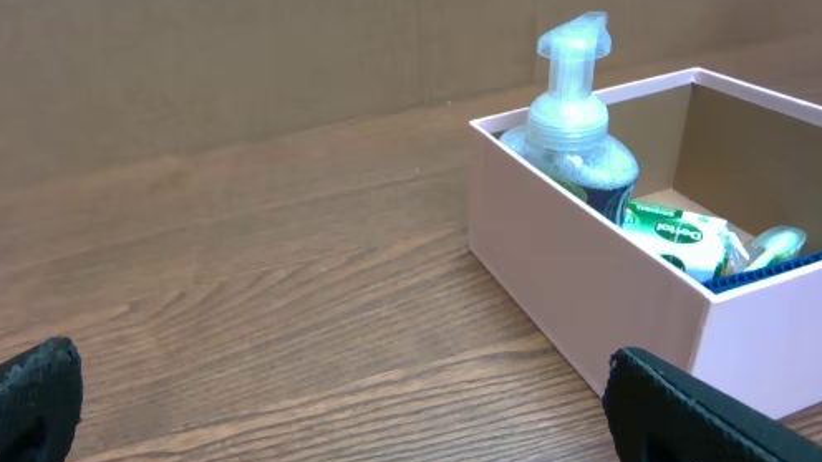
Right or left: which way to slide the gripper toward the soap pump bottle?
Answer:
Right.
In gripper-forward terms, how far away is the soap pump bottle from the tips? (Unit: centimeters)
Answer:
About 20 cm.
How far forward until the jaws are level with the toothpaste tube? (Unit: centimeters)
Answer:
About 21 cm.
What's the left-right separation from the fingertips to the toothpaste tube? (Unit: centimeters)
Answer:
Right by 21 cm.
